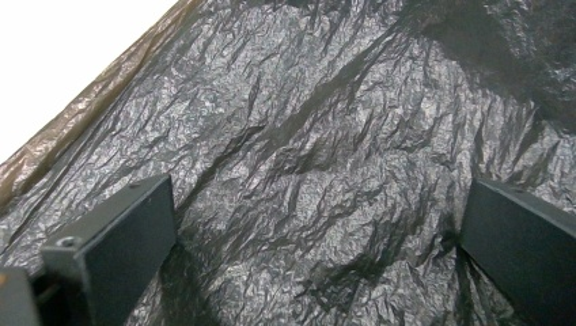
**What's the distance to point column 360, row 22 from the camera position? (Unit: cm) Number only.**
14.2

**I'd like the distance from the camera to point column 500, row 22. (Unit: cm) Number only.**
14.4

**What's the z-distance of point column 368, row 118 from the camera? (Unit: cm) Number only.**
11.4

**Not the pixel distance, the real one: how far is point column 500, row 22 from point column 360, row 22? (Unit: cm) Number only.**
7.0

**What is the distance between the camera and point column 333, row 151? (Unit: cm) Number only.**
10.7

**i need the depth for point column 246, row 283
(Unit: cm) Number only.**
8.9

